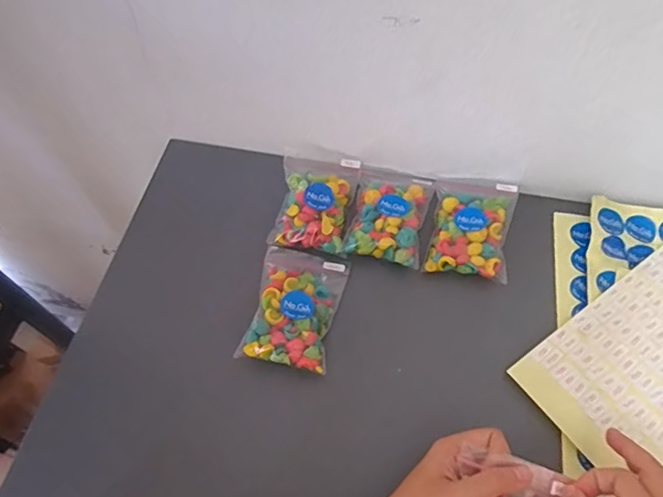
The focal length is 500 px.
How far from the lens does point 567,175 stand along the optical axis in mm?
481

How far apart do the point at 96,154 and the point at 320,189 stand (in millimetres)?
586

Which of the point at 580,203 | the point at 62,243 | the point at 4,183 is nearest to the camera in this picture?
the point at 580,203

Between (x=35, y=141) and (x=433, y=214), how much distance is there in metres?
0.67

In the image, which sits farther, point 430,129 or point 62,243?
point 62,243

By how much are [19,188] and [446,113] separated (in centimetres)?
79.2

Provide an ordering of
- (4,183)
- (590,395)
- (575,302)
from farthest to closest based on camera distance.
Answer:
1. (4,183)
2. (575,302)
3. (590,395)

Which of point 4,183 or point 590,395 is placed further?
point 4,183

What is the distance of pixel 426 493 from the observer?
325 millimetres

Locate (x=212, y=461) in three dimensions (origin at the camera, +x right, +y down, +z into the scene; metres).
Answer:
(-0.101, 0.180, 0.421)

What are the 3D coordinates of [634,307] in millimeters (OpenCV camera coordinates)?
(260, 51, 436)

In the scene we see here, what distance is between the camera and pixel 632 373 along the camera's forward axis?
408 mm

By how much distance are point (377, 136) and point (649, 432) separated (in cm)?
33.4

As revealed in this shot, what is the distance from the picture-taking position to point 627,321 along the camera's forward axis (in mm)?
430

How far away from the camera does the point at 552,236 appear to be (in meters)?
0.48

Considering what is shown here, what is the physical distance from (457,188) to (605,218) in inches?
5.45

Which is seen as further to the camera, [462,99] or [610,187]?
[610,187]

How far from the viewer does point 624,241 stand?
471mm

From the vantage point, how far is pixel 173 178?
522 mm

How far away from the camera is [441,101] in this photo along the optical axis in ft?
1.43

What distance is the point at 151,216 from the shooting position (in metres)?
0.50

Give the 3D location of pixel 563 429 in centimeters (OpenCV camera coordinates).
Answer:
(18.0, 14.0, 39.2)

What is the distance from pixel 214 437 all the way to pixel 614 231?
1.341 ft
